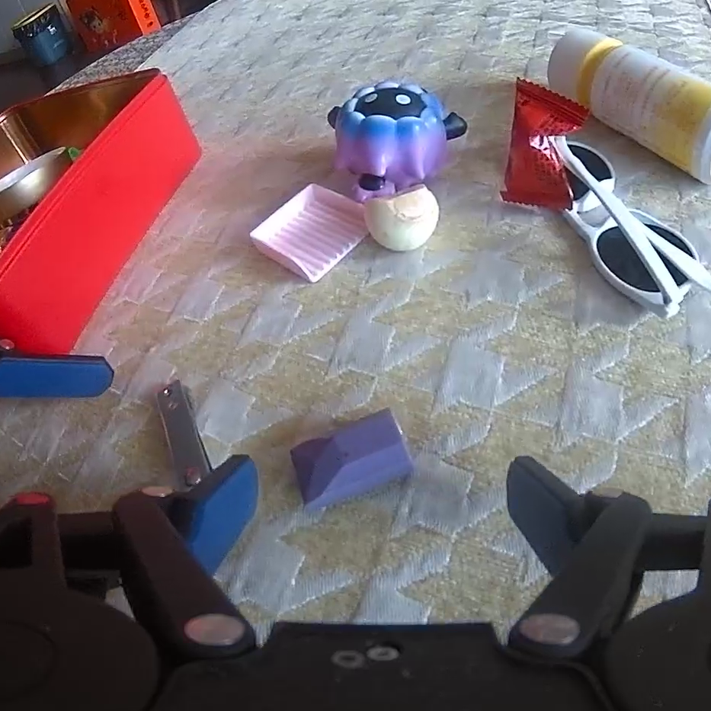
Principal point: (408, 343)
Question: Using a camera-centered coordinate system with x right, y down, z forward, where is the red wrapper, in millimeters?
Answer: (62, -64, 225)

